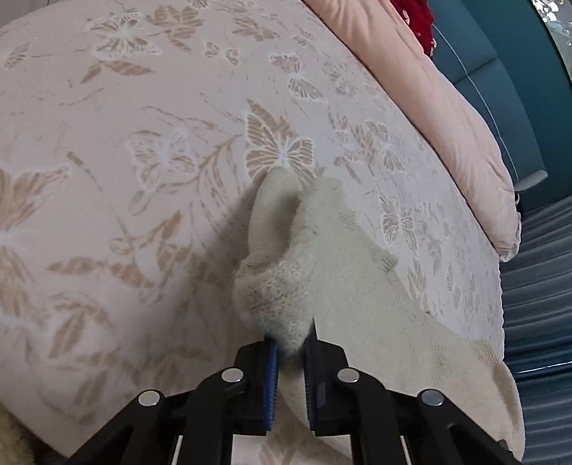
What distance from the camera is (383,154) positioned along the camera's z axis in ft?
1.790

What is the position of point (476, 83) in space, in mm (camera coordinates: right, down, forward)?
(1186, -970, 1226)

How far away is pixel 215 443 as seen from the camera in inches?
1.81

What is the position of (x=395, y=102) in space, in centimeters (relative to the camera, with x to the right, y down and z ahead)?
(36.6, -44.5, 80.5)

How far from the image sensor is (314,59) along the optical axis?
0.505 metres

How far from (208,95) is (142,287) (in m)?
0.225

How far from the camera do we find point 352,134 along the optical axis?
0.481 meters

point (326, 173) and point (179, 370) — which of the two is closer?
point (179, 370)

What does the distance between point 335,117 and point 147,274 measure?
41.2 cm

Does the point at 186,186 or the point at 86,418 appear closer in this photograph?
the point at 86,418

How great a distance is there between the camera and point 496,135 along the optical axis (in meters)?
1.372

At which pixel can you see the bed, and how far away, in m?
(91, 162), 0.177 m

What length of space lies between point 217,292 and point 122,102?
0.666 feet

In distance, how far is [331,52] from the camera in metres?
0.597

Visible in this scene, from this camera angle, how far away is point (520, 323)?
4.086 feet

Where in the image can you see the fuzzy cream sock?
[287,269]

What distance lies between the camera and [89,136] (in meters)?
0.180

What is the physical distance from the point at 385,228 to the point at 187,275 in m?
0.339

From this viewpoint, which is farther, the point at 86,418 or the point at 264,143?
the point at 264,143
